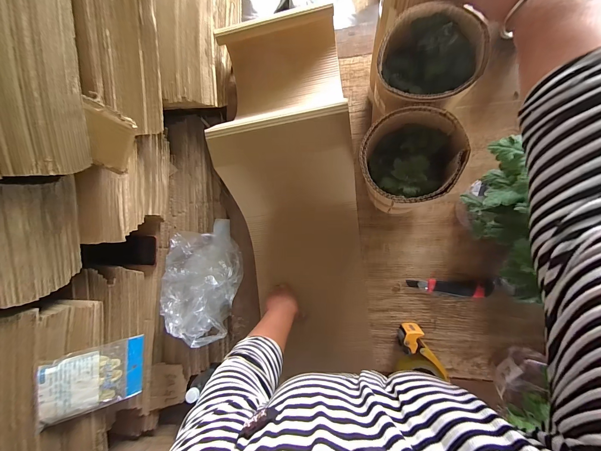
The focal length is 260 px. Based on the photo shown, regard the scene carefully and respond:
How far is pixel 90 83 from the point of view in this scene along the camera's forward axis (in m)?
0.455

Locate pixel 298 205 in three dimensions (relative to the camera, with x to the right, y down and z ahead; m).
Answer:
(-0.004, -0.050, 0.648)

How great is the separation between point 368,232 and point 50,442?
0.782 m

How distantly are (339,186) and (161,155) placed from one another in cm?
43.2

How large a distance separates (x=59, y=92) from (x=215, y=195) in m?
0.404

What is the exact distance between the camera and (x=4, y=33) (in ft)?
1.168

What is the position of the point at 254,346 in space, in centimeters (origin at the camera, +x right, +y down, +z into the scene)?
(-7.8, 20.5, 43.8)

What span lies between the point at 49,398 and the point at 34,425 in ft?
0.139

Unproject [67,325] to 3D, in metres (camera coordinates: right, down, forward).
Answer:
(-0.459, 0.197, 0.509)

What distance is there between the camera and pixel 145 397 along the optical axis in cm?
64.9

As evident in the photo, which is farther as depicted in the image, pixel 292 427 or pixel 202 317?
pixel 202 317

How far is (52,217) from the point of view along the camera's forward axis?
476 millimetres

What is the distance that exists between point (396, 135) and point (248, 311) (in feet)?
1.964

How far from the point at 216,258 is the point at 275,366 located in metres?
0.325

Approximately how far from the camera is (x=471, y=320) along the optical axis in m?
0.605

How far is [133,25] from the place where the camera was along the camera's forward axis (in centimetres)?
50.7

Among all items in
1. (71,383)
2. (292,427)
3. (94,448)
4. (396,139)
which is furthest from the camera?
(94,448)

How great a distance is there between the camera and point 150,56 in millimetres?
535

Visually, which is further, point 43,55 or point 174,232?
point 174,232

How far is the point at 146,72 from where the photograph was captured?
0.535 metres

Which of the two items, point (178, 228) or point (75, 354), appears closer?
point (75, 354)

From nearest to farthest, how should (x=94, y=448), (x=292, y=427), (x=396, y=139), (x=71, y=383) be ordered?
1. (x=292, y=427)
2. (x=396, y=139)
3. (x=71, y=383)
4. (x=94, y=448)

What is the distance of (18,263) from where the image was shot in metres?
0.426
